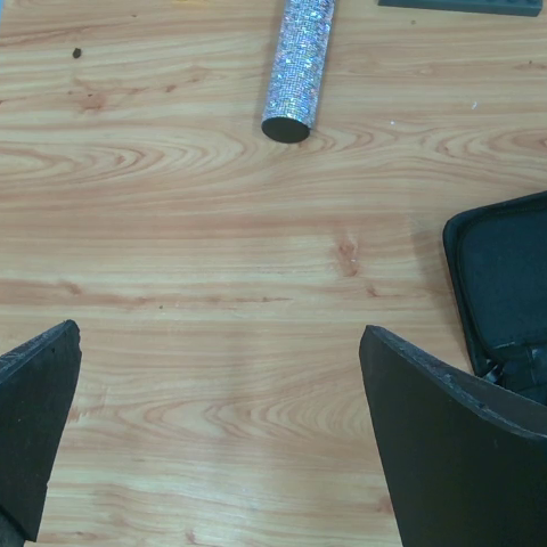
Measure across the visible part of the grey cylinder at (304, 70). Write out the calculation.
Real size ≈ 3.8 cm
Edges: (274, 65), (322, 73)
Apparent size = √((322 - 274)² + (73 - 65)²) = 49 px
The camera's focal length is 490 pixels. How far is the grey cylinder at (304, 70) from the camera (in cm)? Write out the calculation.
Distance from the camera = focal length · real size / apparent size = 490 · 3.8 / 49 = 38.0 cm
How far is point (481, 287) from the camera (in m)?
0.318
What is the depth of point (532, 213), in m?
0.315
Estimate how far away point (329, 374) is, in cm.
34.0
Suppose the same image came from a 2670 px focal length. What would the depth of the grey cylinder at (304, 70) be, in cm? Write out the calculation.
Distance from the camera = focal length · real size / apparent size = 2670 · 3.8 / 49 = 207.1 cm
